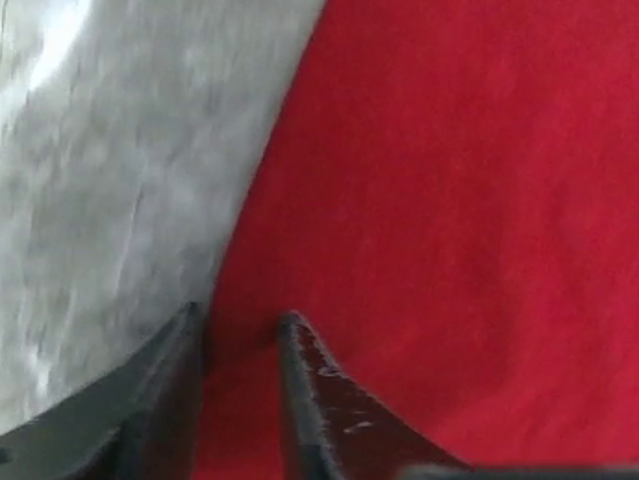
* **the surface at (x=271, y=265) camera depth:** 0.150 meters
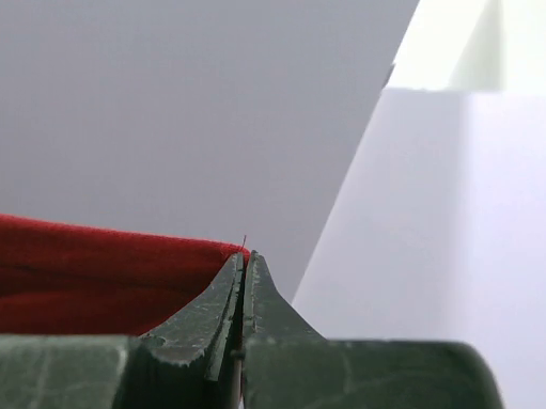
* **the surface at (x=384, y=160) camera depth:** 0.846 meters
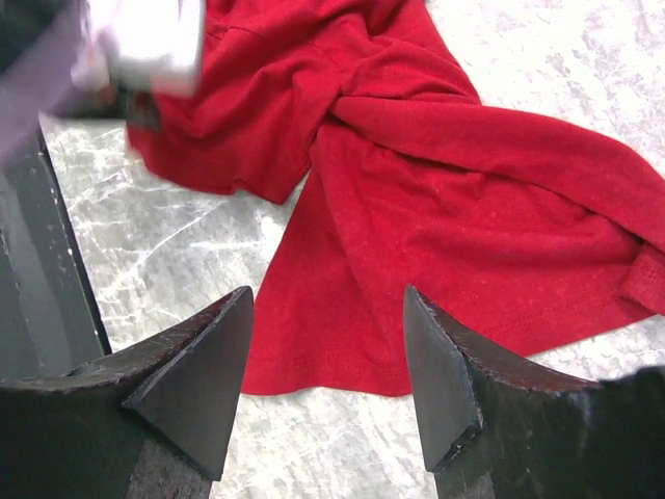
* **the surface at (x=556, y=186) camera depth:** 0.281 meters
